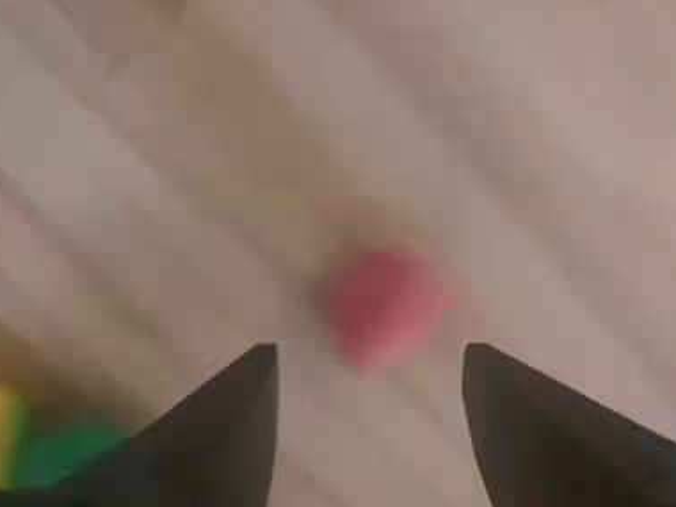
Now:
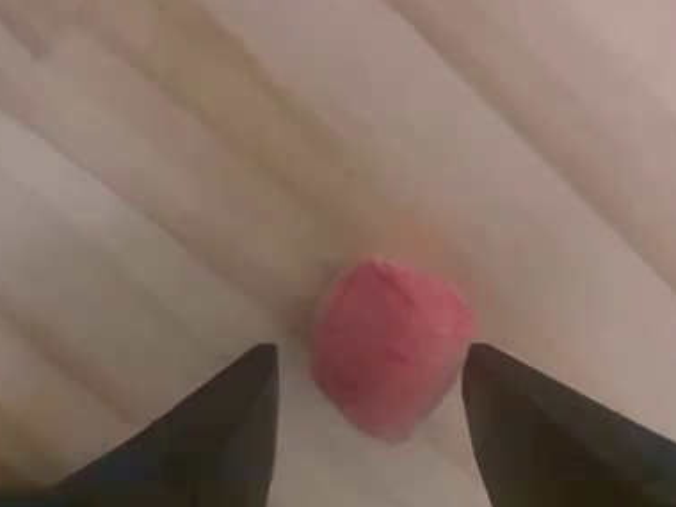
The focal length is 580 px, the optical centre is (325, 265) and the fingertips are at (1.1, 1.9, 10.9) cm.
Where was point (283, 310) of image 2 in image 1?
[292, 280]
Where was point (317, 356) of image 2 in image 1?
[320, 314]
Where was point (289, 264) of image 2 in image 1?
[299, 244]
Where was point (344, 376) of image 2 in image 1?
[337, 329]
